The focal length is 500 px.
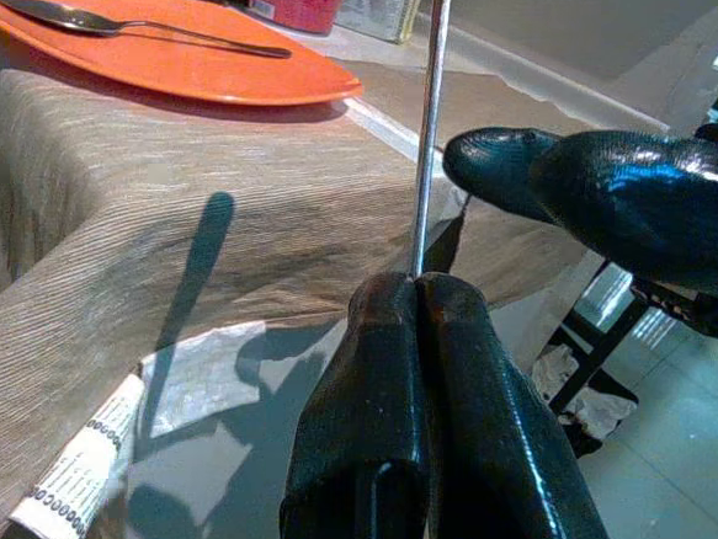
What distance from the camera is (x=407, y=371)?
6.7cm

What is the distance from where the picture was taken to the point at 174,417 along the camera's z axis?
27.3cm

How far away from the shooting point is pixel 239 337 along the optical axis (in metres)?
0.274

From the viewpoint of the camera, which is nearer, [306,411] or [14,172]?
[306,411]

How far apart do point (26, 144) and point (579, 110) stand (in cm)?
59.8

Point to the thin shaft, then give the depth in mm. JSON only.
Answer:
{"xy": [430, 115], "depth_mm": 105}

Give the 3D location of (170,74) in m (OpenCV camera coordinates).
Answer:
(-0.113, -0.117, 0.299)

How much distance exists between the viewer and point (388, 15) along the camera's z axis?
2.127 feet

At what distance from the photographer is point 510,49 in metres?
0.683

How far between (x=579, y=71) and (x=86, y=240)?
0.635 m

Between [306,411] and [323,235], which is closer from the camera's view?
[306,411]

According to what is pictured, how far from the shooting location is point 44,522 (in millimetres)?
184

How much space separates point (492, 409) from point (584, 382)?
901 millimetres

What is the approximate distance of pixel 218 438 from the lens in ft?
1.224

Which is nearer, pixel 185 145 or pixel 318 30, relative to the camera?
pixel 185 145

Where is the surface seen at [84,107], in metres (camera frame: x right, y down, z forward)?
(-0.133, -0.079, 0.242)

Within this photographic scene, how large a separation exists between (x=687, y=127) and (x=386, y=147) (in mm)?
464

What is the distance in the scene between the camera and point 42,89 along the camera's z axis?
0.249 metres
